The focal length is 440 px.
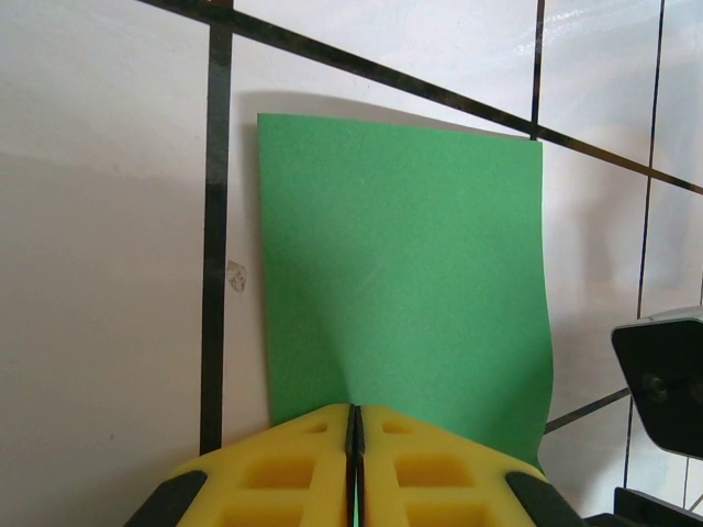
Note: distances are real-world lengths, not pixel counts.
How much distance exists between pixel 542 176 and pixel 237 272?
0.10 m

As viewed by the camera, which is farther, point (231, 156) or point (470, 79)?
point (470, 79)

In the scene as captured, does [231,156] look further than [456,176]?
No

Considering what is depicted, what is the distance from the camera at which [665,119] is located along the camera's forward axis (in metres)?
0.20

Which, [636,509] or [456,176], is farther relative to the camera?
[636,509]

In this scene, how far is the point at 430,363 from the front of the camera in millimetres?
113

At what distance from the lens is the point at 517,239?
0.437 feet

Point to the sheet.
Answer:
(406,276)

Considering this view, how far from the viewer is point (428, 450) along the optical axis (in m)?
0.07

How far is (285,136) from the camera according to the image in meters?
0.08

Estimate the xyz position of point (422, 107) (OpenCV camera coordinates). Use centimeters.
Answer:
(1.7, -3.8, 10.4)

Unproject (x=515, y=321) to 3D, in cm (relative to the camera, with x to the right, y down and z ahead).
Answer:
(5.2, 1.7, 13.6)

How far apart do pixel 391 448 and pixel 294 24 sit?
3.08 inches

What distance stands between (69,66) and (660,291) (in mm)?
252

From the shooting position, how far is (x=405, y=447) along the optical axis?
7.2 centimetres

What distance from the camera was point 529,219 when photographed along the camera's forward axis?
0.446 feet

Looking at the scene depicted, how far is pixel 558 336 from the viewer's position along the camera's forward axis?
15.3 centimetres

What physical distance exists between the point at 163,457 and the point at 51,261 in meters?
0.04
